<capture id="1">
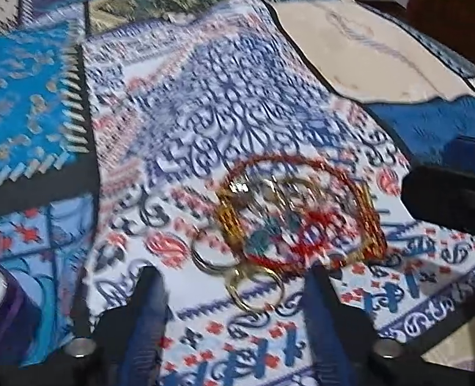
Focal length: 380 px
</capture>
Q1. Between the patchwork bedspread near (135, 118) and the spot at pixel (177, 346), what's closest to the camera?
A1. the spot at pixel (177, 346)

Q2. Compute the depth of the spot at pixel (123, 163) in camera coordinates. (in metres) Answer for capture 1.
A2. 0.20 meters

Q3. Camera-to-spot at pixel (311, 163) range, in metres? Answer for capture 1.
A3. 0.18 meters

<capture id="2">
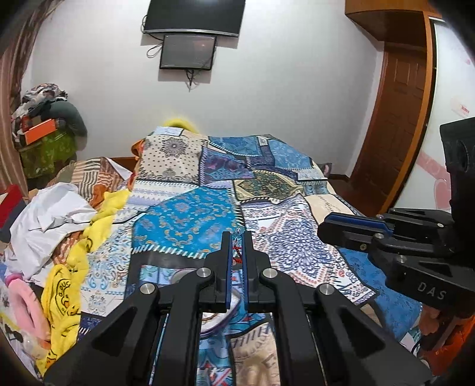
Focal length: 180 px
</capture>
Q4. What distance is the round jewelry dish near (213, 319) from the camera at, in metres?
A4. 0.19 meters

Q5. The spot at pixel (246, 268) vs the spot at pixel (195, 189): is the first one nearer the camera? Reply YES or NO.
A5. YES

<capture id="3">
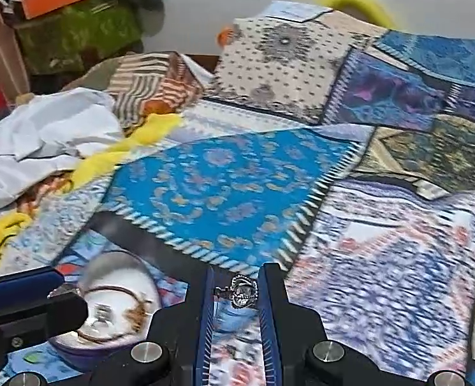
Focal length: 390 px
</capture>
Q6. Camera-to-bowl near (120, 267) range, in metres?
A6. 0.33 meters

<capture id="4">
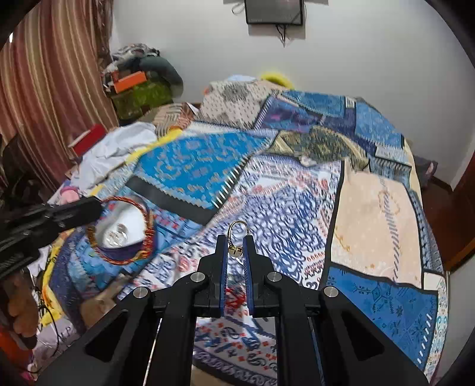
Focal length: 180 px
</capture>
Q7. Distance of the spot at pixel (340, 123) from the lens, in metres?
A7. 0.52 meters

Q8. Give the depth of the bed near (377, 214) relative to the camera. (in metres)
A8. 0.21 meters

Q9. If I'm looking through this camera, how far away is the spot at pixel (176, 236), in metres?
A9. 0.24 meters

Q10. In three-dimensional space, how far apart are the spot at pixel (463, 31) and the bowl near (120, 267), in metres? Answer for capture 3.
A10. 1.46 meters

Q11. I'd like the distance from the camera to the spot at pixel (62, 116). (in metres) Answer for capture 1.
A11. 0.24 meters

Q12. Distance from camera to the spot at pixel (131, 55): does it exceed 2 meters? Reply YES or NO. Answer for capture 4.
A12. NO

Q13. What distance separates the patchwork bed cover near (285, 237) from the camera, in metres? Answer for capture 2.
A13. 0.32 meters

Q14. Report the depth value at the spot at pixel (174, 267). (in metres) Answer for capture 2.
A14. 0.27 meters

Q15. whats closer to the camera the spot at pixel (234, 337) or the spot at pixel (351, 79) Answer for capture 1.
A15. the spot at pixel (234, 337)

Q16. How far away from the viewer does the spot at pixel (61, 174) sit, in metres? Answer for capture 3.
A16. 0.76 meters

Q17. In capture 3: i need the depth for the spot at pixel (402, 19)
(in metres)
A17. 1.30 meters

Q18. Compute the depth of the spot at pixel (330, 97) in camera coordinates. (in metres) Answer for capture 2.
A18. 1.53 meters

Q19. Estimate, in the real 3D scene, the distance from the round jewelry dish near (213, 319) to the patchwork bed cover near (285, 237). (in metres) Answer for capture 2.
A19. 0.19 meters

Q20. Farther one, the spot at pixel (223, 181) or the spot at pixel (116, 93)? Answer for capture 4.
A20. the spot at pixel (116, 93)

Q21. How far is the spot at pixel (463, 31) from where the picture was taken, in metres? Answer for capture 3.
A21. 1.21 meters

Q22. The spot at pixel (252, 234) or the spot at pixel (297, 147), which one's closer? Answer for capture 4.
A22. the spot at pixel (252, 234)

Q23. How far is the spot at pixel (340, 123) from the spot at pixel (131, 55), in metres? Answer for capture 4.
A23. 1.71 meters

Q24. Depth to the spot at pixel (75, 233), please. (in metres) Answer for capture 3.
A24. 0.41 meters

